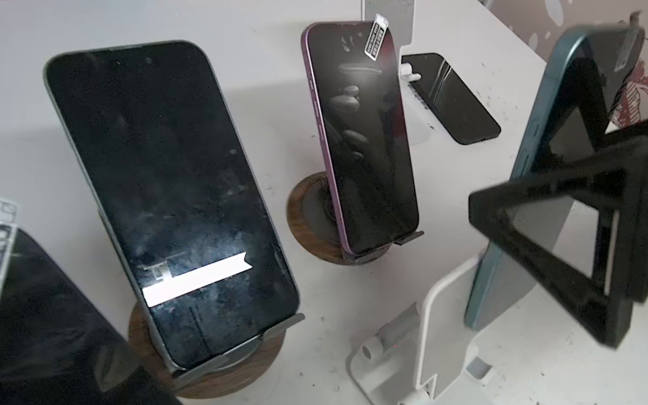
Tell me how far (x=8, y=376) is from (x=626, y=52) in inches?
9.42

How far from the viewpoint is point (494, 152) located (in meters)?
0.458

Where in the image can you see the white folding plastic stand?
[441,393]

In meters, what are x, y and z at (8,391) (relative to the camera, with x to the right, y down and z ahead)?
(-0.081, 0.047, 0.120)

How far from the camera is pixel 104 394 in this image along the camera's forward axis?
0.435ft

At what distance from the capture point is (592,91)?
157mm

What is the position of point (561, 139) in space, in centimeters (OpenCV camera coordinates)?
(9.9, -2.5, 16.0)

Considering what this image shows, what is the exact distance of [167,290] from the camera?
8.30 inches

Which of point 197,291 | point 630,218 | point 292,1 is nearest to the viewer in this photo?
point 630,218

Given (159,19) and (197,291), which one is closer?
(197,291)

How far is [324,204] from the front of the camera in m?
0.351

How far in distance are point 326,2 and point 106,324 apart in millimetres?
549

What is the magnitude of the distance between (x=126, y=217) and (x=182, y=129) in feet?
0.158

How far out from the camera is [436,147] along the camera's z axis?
0.444 m

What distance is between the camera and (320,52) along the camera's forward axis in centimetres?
27.7

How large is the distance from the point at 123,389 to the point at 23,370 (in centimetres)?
2.5

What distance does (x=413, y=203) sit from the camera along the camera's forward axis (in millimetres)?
319
